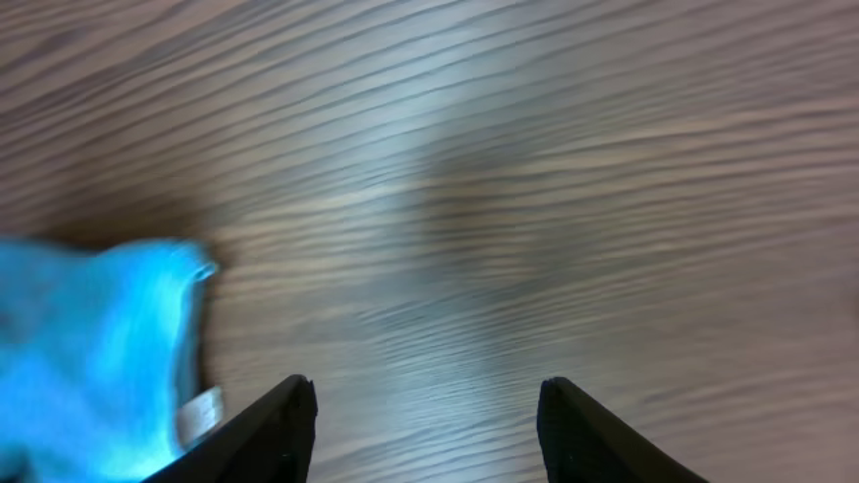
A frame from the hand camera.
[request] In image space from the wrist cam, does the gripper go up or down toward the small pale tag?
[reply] Down
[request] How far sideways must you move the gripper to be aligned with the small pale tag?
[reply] 14.6 cm to the left
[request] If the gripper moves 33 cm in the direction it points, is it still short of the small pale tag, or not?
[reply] No
